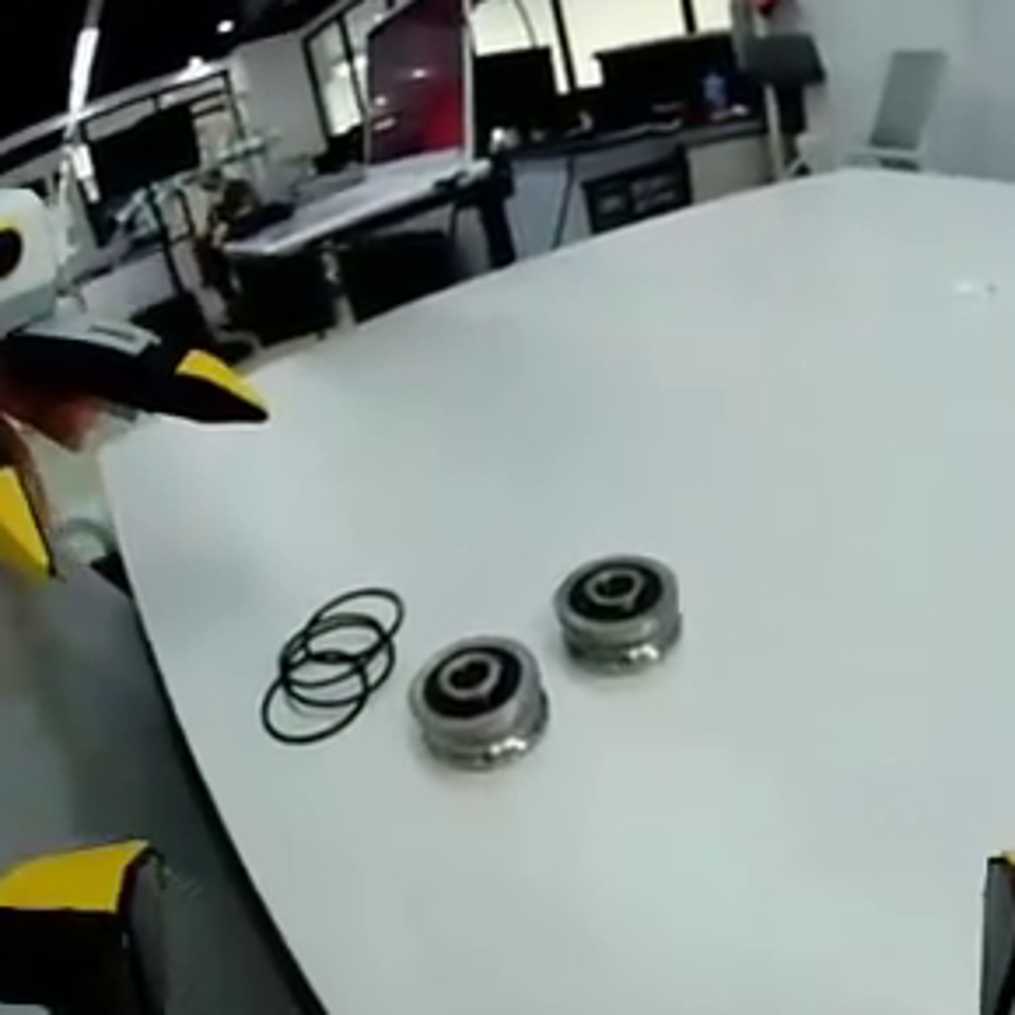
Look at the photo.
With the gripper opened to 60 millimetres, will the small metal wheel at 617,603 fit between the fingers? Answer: Yes.
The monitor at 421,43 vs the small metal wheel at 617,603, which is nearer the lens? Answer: The small metal wheel.
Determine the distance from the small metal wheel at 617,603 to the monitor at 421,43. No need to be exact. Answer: About 791 millimetres.
